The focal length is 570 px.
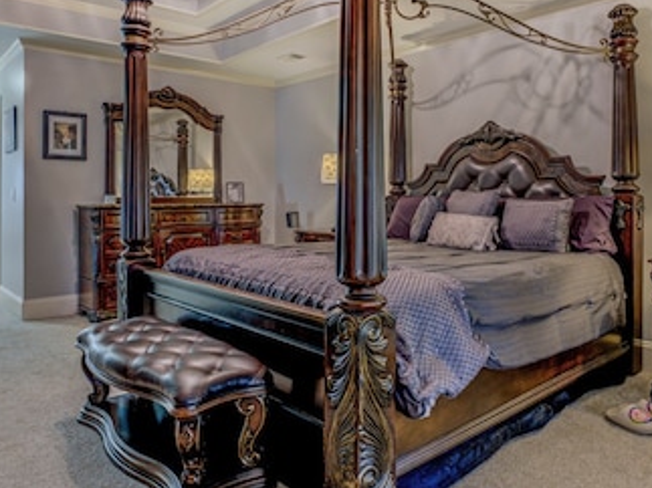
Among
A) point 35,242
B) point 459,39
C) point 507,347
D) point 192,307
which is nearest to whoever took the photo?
point 507,347

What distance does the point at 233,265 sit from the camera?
2.91 metres

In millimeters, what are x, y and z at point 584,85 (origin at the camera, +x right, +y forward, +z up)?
(1793, 3746, 1096)

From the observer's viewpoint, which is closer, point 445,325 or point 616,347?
point 445,325

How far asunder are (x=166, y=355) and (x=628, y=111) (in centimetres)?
292

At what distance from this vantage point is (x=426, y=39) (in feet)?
15.6

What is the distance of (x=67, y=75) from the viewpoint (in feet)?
18.5

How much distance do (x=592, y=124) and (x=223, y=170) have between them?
13.7 feet

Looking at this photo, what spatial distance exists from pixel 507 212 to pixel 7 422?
9.83 ft

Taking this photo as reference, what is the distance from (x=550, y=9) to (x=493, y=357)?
110 inches

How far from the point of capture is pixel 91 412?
2.98 metres

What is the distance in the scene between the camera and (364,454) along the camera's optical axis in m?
1.88

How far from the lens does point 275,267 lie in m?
2.72

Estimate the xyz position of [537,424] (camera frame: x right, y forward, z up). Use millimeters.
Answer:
(1033, 2734, -869)

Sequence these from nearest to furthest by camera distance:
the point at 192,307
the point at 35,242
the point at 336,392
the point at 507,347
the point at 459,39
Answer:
the point at 336,392 < the point at 507,347 < the point at 192,307 < the point at 459,39 < the point at 35,242

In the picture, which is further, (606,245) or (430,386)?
(606,245)

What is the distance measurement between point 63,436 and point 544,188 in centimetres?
312

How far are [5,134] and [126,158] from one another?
3.59 meters

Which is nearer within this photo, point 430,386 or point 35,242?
point 430,386

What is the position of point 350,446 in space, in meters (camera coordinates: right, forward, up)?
(0.09, 1.90, -0.65)

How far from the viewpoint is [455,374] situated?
83.2 inches

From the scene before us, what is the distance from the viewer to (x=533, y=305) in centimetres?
258

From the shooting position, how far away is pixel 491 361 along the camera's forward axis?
2355 millimetres
